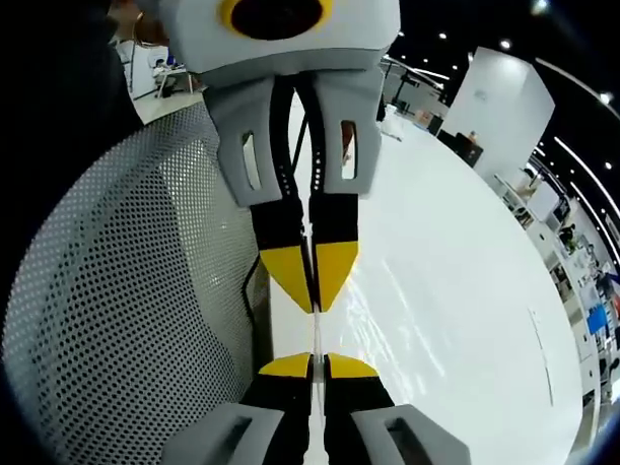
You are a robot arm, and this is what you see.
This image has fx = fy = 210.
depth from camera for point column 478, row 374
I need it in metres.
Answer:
approximately 0.17 metres
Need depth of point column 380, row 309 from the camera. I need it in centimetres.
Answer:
approximately 22 centimetres
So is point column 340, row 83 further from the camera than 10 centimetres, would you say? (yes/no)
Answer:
no
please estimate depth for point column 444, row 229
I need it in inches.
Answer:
approximately 15 inches
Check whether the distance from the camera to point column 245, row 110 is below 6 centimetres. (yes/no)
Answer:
no
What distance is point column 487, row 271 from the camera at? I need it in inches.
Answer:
approximately 13 inches
